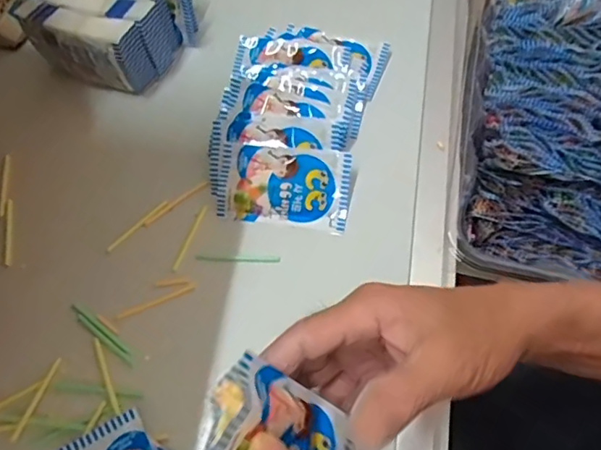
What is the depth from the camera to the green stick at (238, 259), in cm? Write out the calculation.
Opposite edges: (195, 258), (280, 260)
Real size parallel to the image plane ≈ 6.6 cm
Size in the image = √((280 − 195)² + (260 − 258)²) = 85 px
Focal length ≈ 540 px
Depth = focal length × real size ÷ size in the image = 540 × 6.6 ÷ 85 = 41.9 cm
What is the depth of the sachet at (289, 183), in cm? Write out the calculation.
Opposite edges: (209, 175), (351, 194)
Real size parallel to the image plane ≈ 11.5 cm
Size in the image = √((351 − 209)² + (194 − 175)²) = 143 px
Depth = focal length × real size ÷ size in the image = 540 × 11.5 ÷ 143 = 43.4 cm
